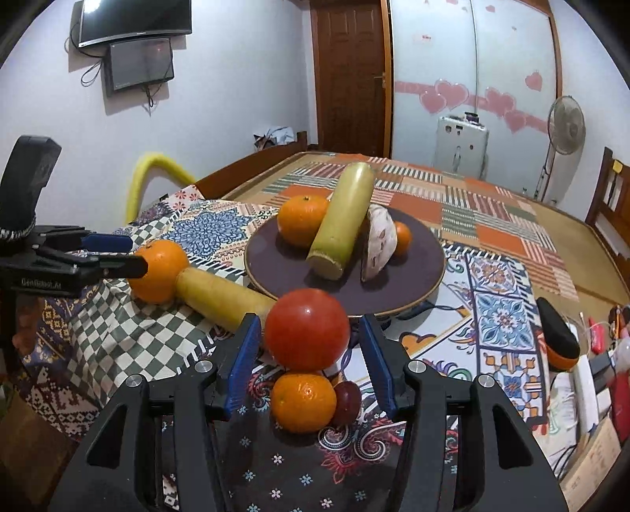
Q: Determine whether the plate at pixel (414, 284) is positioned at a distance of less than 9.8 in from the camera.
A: yes
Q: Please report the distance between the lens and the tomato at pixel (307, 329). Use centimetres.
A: It's 11.8 cm away.
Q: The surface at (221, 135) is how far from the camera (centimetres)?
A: Depth: 150.1 cm.
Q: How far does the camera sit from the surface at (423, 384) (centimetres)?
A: Approximately 6.5 cm.
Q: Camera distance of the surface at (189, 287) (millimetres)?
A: 186 mm, roughly.
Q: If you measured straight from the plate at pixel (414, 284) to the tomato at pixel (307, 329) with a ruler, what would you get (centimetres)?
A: About 11.9 cm.
